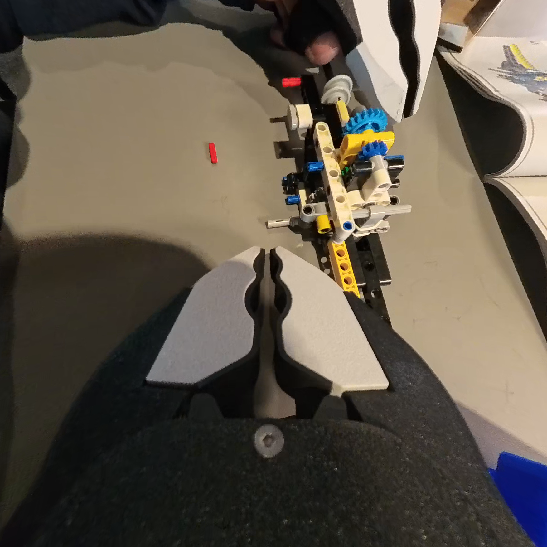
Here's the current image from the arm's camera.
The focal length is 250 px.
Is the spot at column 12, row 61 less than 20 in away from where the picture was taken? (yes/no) yes
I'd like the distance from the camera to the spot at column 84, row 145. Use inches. Close to 6.7 in.
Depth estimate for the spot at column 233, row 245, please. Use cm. That's 16.0 cm.
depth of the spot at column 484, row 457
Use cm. About 13.9 cm.
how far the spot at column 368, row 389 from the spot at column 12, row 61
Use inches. It's about 12.6 in.
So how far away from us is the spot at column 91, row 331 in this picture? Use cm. Approximately 13.8 cm.
